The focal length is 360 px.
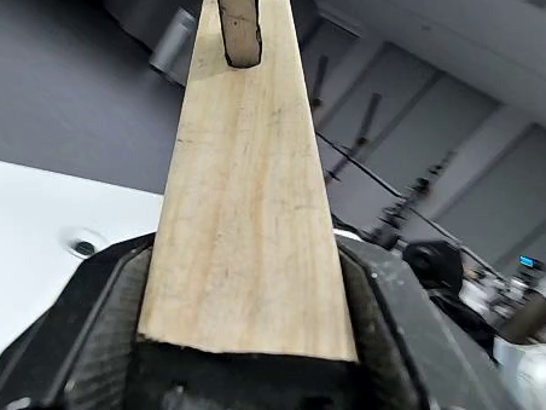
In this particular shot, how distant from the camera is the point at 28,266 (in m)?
0.317

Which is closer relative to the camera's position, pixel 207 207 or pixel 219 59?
pixel 207 207

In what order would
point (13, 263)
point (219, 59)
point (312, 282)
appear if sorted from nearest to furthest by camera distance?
point (312, 282), point (219, 59), point (13, 263)

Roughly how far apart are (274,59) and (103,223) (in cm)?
39.8

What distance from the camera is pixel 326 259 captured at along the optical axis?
78mm

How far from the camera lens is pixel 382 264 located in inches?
2.93

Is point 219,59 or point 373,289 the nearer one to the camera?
point 373,289

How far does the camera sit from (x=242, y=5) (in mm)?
110

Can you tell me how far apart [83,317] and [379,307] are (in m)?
0.049

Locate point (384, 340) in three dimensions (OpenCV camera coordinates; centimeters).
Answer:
(1.8, 2.2, 5.9)

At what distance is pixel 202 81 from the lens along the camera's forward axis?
0.112 m

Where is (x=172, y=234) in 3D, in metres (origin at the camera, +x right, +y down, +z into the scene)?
(-0.023, 0.007, 0.080)

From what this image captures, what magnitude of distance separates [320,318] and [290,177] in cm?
3.7

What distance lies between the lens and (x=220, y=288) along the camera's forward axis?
7.2cm

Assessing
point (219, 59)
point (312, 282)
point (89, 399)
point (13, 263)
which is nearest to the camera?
point (89, 399)

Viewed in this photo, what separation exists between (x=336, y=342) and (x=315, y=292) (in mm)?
11

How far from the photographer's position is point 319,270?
0.076m

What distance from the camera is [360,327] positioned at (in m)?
0.068

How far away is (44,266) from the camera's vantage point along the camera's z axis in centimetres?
32.9

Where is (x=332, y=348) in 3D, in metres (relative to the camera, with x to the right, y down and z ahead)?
(0.011, 0.026, 0.066)

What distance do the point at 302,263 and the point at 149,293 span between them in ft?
0.105

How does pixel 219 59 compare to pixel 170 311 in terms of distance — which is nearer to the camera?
pixel 170 311

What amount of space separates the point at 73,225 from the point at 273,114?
38.0 centimetres
